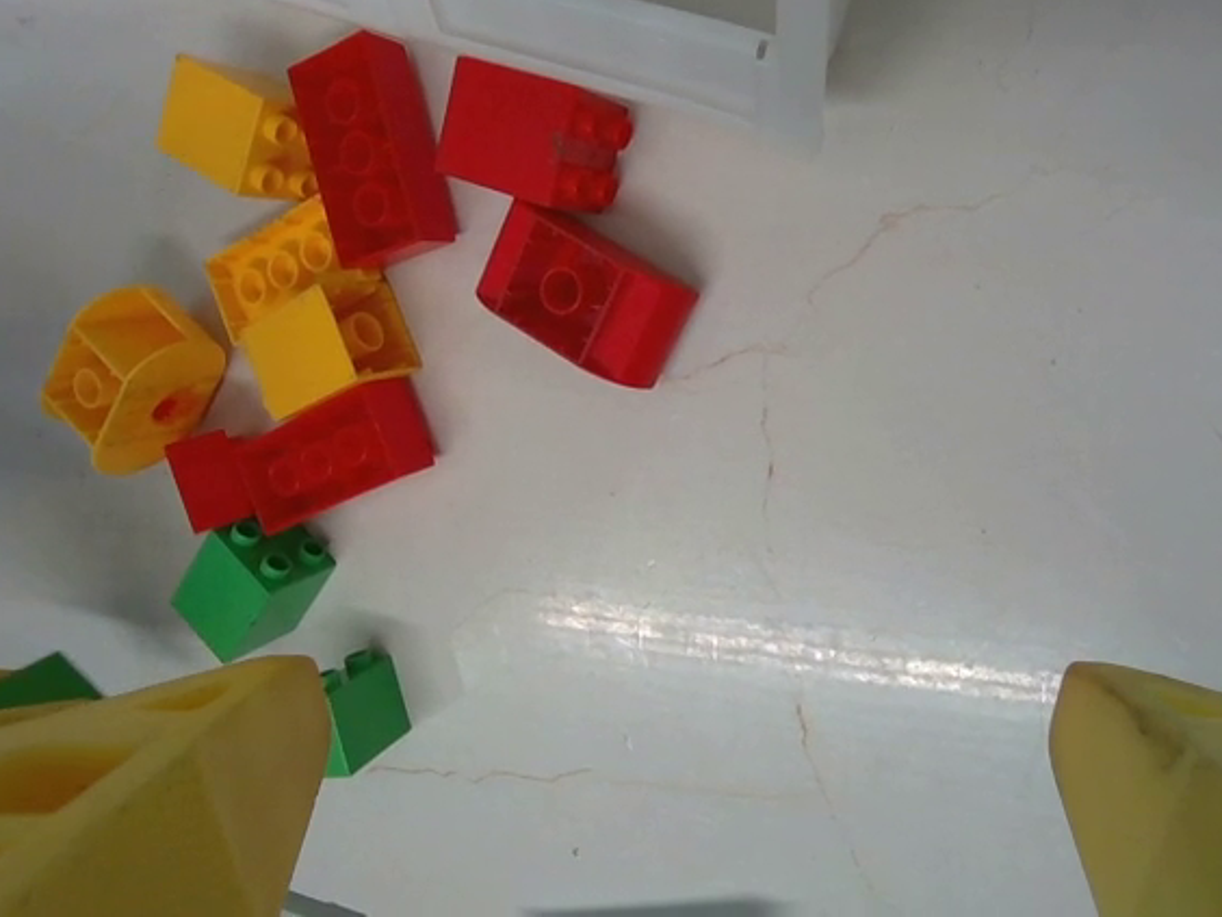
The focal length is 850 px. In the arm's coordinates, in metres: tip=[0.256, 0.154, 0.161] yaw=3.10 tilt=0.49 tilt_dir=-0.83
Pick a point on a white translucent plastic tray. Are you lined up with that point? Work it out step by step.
White translucent plastic tray: pixel (729, 37)
Spot straight below the gripper: (880, 456)
Offset right in the picture ≈ -0.029 m
Offset up in the picture ≈ 0.100 m
Picture right, in the arm's axes = (cos(yaw), sin(yaw)) = (cos(3.10), sin(3.10)) = (-0.999, 0.042)
Picture up, in the arm's axes = (-sin(yaw), cos(yaw)) = (-0.042, -0.999)
Move = offset right · picture right + offset up · picture up = -0.029 · (-0.999, 0.042) + 0.100 · (-0.042, -0.999) = (0.025, -0.101) m
New position = tip + move = (0.256, 0.154) + (0.025, -0.101) = (0.281, 0.053) m
Distance to move = √(0.025² + (-0.101)²) = 0.104 m
Lined up (within 0.02 m)? 0.104 ≥ 0.02, so no
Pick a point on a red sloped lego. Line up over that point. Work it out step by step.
Red sloped lego: pixel (362, 109)
Spot straight below the gripper: (880, 456)
Offset right in the picture ≈ -0.151 m
Offset up in the picture ≈ 0.098 m
Picture right, in the arm's axes = (cos(yaw), sin(yaw)) = (cos(3.10), sin(3.10)) = (-0.999, 0.042)
Picture up, in the arm's axes = (-sin(yaw), cos(yaw)) = (-0.042, -0.999)
Move = offset right · picture right + offset up · picture up = -0.151 · (-0.999, 0.042) + 0.098 · (-0.042, -0.999) = (0.147, -0.104) m
New position = tip + move = (0.256, 0.154) + (0.147, -0.104) = (0.403, 0.050) m
Distance to move = √(0.147² + (-0.104)²) = 0.180 m
Lined up already (within 0.02 m)? 0.180 ≥ 0.02, so no
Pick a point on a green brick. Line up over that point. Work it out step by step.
Green brick: pixel (245, 590)
Spot straight below the gripper: (880, 456)
Offset right in the picture ≈ -0.203 m
Offset up in the picture ≈ -0.055 m
Picture right, in the arm's axes = (cos(yaw), sin(yaw)) = (cos(3.10), sin(3.10)) = (-0.999, 0.042)
Picture up, in the arm's axes = (-sin(yaw), cos(yaw)) = (-0.042, -0.999)
Move = offset right · picture right + offset up · picture up = -0.203 · (-0.999, 0.042) + (-0.055) · (-0.042, -0.999) = (0.205, 0.046) m
New position = tip + move = (0.256, 0.154) + (0.205, 0.046) = (0.461, 0.200) m
Distance to move = √(0.205² + 0.046²) = 0.210 m
Lined up already (within 0.02 m)? 0.210 ≥ 0.02, so no
